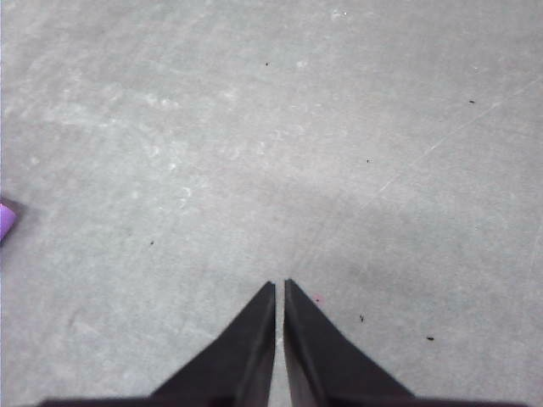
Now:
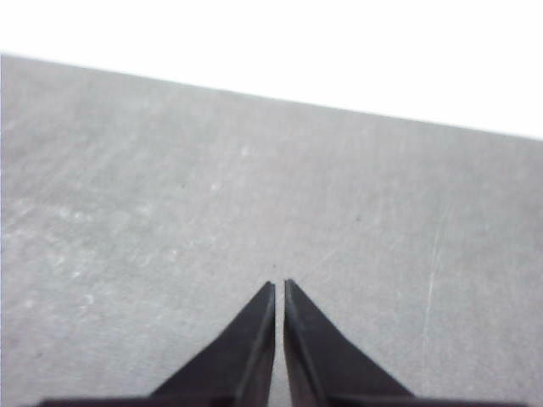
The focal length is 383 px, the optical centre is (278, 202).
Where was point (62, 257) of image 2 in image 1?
[157, 147]
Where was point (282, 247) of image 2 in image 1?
[378, 137]
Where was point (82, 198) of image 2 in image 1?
[166, 82]
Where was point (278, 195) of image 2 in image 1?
[375, 71]
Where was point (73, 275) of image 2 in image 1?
[169, 167]
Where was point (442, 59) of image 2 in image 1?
out of view
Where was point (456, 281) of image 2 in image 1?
out of view
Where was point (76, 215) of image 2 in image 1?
[164, 102]
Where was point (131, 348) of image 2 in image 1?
[230, 240]
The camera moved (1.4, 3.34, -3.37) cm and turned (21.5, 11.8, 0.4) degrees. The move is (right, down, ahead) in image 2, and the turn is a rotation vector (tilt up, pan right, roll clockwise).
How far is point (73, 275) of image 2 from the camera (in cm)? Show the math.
In image 1: (169, 167)
Lens distortion: small
Corrected for the turn = (169, 167) rotated by (-21.5, -11.8, -0.4) degrees = (70, 319)
Shift in y = 319 - 275 = 44 px
Pixels from centre = 319 - 202 = 117 px
Depth = (focal length · move down - pixels from centre · move ahead) / shift = (383 · 3.34 - 117 · (-3.37)) / 44 = (1279.22 - (-394.29)) / 44 = 1673.51 / 44 = 38.0 cm
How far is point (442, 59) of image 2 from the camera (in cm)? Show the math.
In image 1: out of view, so can't triangulate
Depth by eye ≈ 61.0 cm
